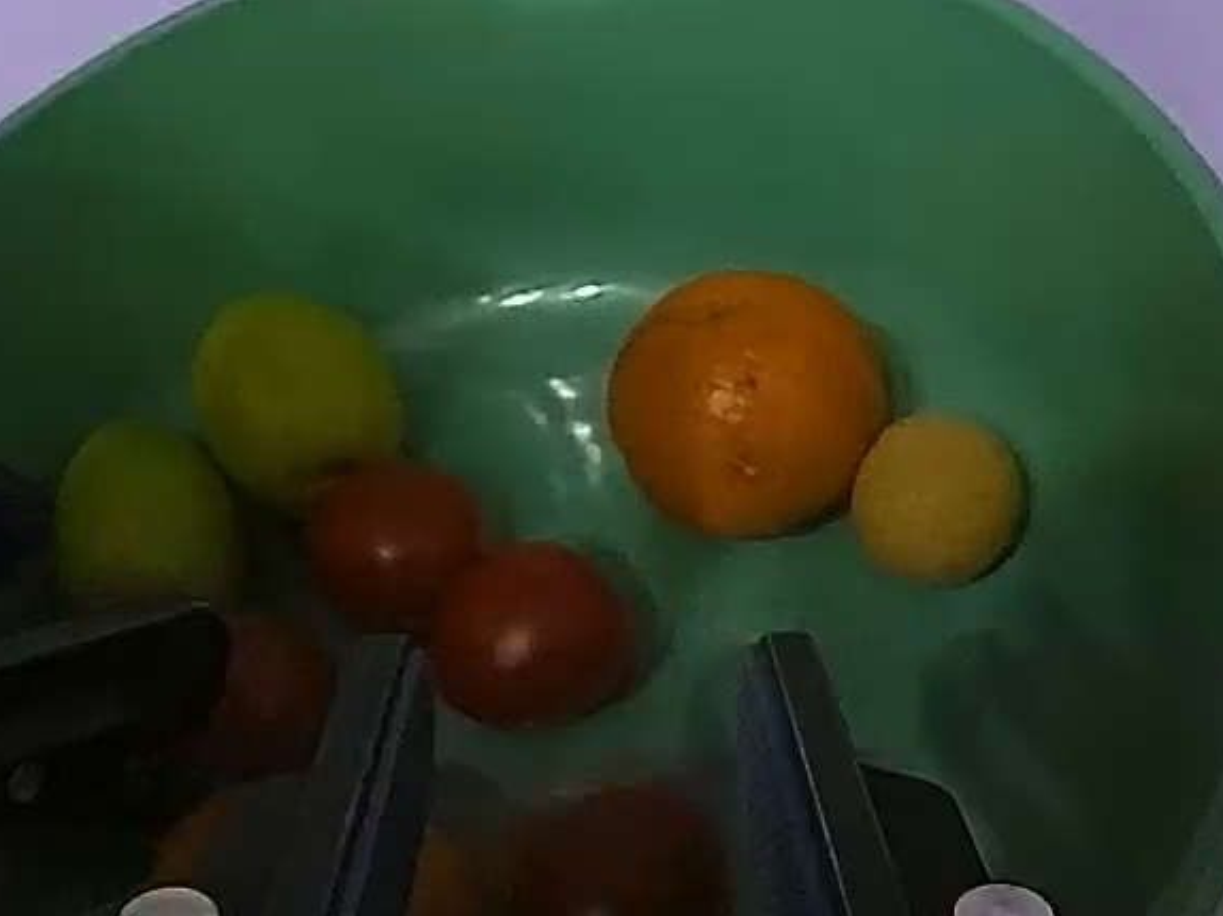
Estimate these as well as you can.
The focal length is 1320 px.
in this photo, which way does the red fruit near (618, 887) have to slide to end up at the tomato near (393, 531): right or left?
left
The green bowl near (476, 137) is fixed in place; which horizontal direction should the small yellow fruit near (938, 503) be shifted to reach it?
left
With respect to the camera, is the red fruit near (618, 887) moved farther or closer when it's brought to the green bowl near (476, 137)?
farther
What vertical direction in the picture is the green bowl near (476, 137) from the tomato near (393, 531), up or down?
up
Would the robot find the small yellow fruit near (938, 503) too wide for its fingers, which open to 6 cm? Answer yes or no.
no
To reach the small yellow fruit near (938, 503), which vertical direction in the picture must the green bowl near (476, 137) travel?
down
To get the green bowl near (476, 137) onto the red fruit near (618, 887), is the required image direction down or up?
down
